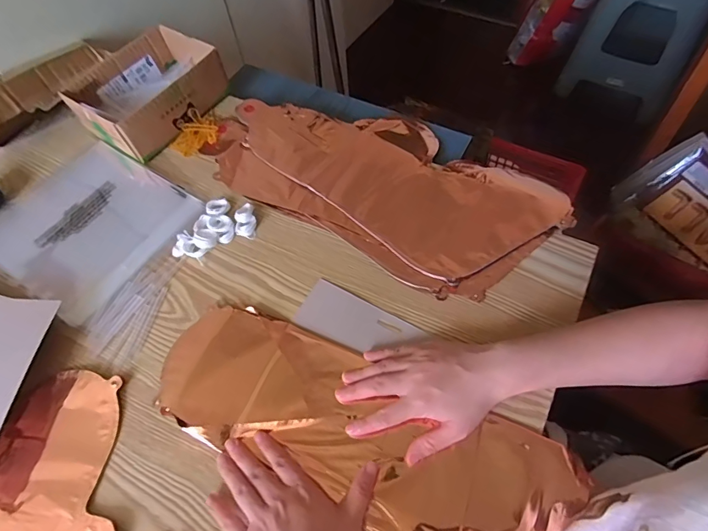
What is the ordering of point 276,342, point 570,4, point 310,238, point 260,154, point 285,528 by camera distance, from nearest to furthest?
point 285,528 < point 276,342 < point 310,238 < point 260,154 < point 570,4

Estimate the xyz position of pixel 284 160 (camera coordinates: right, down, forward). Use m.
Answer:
(-0.093, -0.140, 0.578)

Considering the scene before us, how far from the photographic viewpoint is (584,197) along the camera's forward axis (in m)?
1.975

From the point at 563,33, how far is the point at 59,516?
2.135m

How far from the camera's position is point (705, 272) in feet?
2.656

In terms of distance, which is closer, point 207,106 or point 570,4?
point 207,106

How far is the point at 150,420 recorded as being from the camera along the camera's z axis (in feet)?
1.402

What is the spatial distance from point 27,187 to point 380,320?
0.524 m

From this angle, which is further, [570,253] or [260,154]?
[260,154]

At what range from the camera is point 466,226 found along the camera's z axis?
0.519 m

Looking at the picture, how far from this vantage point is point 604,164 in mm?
1887

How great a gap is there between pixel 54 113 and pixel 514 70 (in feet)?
6.057

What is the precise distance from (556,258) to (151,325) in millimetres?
461

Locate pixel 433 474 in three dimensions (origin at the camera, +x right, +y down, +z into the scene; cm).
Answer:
(7.2, 18.9, 39.3)

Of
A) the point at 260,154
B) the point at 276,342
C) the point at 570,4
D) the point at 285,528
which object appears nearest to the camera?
the point at 285,528

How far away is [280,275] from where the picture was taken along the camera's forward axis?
0.503 metres

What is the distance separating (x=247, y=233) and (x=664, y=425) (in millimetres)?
800

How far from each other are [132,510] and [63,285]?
26.9cm

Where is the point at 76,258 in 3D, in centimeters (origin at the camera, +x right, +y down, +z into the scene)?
(-33.5, -0.8, 52.4)

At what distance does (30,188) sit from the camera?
0.599 meters

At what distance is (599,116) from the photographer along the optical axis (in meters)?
1.794

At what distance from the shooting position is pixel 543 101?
185.7cm

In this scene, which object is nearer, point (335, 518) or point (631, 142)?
point (335, 518)
